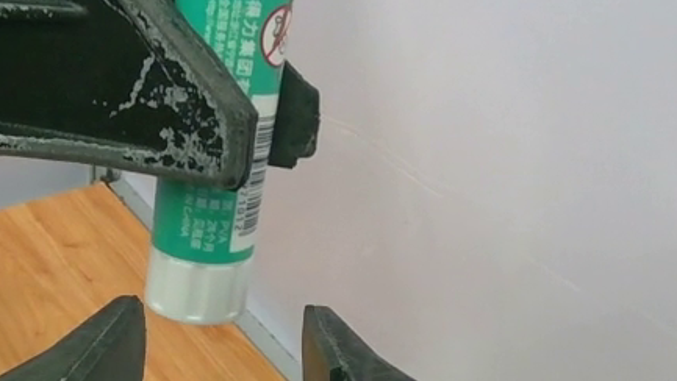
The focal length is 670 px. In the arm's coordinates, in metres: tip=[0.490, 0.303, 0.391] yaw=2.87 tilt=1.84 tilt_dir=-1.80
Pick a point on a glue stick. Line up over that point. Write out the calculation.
Glue stick: at (205, 261)
Where the gripper would land: (221, 314)
Offset right in the picture ≈ -0.006 m
Offset up in the picture ≈ -0.019 m (measured parallel to the ground, though from here the point appears above the landing spot)
Picture right, in the arm's axes = (cos(yaw), sin(yaw)) = (cos(2.87), sin(2.87)) = (-0.963, 0.268)
Picture up, in the arm's axes = (-sin(yaw), cos(yaw)) = (-0.268, -0.963)
Move = offset right × picture right + offset up × picture up = -0.006 × (-0.963, 0.268) + (-0.019) × (-0.268, -0.963) = (0.011, 0.017) m
New position = tip + move = (0.490, 0.303) + (0.011, 0.017) = (0.501, 0.320) m
Length of the move = √(0.011² + 0.017²) = 0.02025 m
Lined up to begin with (within 0.02 m)? 0.02025 ≥ 0.02, so no
